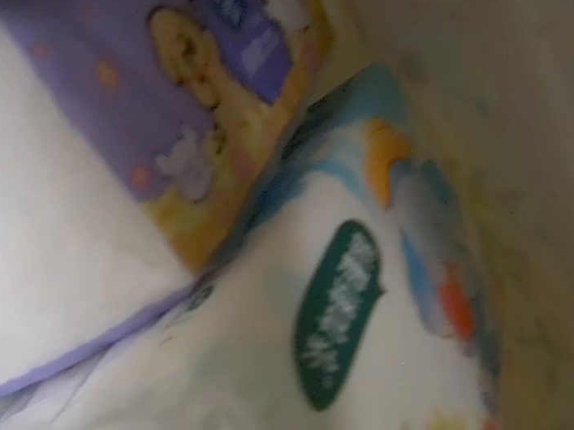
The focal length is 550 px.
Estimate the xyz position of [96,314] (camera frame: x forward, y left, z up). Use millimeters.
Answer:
(104, 38, -18)

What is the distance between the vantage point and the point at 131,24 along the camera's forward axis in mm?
115

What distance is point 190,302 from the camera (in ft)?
0.34

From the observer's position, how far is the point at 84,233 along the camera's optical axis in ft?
0.32

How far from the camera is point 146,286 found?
0.330 feet

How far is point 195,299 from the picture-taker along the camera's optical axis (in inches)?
4.15

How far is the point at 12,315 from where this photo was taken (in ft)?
0.35

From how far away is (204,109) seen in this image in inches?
5.08

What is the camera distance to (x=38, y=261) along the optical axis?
99 mm

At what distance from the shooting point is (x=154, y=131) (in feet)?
0.36
